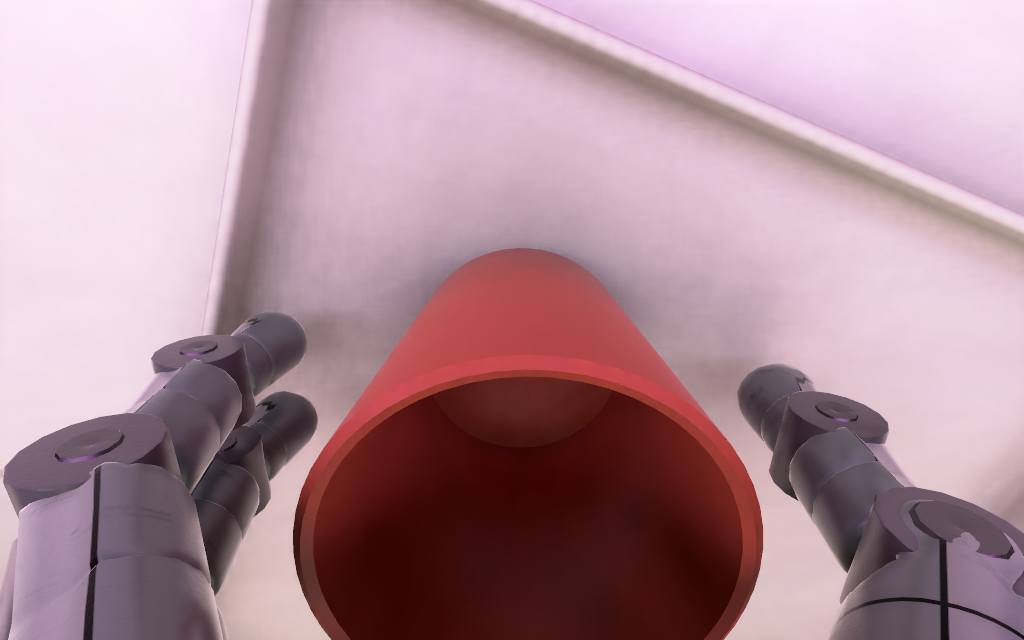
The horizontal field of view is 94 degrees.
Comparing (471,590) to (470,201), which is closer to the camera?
(471,590)

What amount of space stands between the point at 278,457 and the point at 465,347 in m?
0.07

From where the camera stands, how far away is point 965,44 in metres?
0.12

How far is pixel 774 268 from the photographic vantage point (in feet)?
0.45

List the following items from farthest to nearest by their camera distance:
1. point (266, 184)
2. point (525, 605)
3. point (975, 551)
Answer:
1. point (266, 184)
2. point (525, 605)
3. point (975, 551)

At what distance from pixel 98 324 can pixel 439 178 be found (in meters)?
0.12

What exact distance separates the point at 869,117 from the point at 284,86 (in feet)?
0.49

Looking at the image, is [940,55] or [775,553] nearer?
[940,55]

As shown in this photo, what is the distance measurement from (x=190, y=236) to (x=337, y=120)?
0.06m

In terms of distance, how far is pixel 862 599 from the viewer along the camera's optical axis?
0.06 metres

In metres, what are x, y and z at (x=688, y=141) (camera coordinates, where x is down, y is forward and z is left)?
(-0.046, 0.126, -0.046)

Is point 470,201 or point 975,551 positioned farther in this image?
point 470,201

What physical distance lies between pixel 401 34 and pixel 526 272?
2.66 inches

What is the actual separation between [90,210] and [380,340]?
8.8 cm

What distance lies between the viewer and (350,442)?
2.53 inches

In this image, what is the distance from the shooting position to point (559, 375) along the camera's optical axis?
0.199 feet

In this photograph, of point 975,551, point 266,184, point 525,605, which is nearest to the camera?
point 975,551

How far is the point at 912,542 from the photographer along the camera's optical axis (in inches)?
2.65

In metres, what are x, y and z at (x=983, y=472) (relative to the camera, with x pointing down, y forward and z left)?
(0.051, 0.163, -0.159)

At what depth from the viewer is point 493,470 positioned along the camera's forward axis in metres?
0.14

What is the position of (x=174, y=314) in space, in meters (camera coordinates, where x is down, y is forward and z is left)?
(-0.002, 0.148, 0.104)

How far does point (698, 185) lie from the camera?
130 mm

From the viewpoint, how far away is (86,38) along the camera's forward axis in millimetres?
122
